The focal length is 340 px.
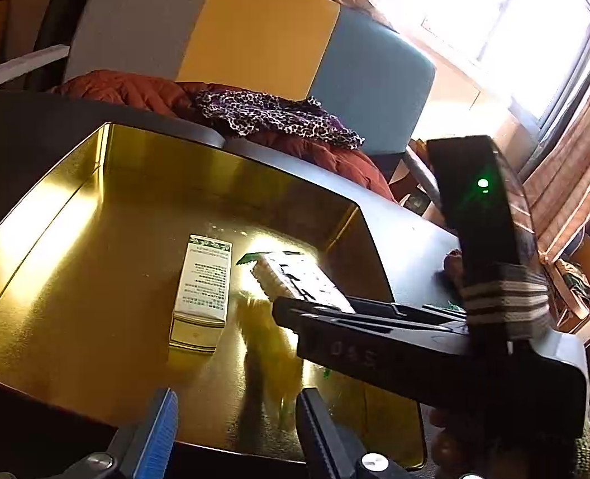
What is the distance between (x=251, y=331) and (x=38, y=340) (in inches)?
5.57

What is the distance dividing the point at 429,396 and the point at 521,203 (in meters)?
0.077

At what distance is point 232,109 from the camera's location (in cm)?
76.6

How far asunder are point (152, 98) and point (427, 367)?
0.836 metres

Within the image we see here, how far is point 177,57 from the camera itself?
0.873 meters

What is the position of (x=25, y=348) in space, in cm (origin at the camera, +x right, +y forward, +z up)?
(-15.4, 14.5, -5.7)

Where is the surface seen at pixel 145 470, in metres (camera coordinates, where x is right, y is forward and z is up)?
(-0.036, 0.065, -0.057)

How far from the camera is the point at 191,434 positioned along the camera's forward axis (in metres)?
0.158

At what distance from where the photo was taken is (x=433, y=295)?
421mm

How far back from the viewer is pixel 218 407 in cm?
17.8

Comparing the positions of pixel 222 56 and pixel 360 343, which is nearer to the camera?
pixel 360 343

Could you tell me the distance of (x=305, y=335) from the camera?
14.1 centimetres

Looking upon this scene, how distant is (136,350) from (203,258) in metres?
0.072

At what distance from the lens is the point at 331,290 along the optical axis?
0.227 meters

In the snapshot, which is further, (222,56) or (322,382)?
(222,56)

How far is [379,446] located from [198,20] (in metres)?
1.061

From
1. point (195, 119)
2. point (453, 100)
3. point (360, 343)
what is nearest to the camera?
point (360, 343)

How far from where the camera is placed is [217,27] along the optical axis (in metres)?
0.851

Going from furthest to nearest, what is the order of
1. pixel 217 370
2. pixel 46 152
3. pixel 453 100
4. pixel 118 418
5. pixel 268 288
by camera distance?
pixel 453 100 → pixel 46 152 → pixel 268 288 → pixel 217 370 → pixel 118 418

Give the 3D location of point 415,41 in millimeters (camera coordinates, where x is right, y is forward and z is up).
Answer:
(512, 1164, 812)

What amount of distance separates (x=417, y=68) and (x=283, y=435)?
1.148m

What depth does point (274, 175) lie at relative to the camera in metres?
0.342

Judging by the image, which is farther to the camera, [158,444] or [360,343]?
[360,343]
